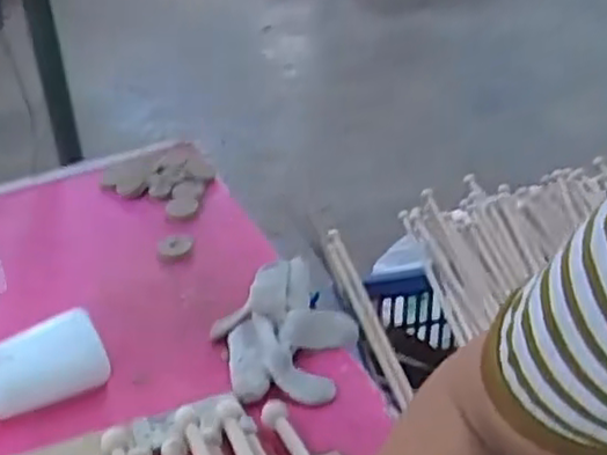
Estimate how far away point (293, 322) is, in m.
0.614
